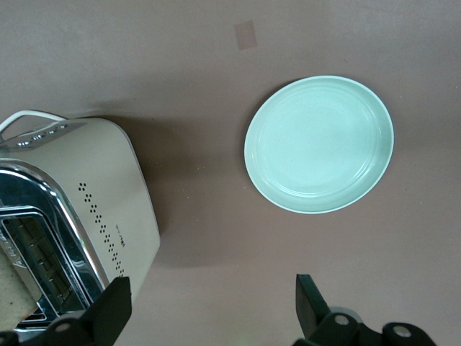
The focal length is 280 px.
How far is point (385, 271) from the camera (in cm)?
49.4
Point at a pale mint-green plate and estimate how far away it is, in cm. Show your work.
Location: (319, 142)
Edges: (245, 144), (392, 144)
Apparent size = 392 - 245 = 147 px
Real size: about 19.8 cm
Depth = focal length * real size / apparent size = 280 * 19.8 / 147 = 37.7 cm
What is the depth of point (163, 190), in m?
0.45
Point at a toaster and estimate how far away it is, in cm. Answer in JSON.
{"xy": [79, 228], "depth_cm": 27.0}
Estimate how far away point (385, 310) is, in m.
0.54
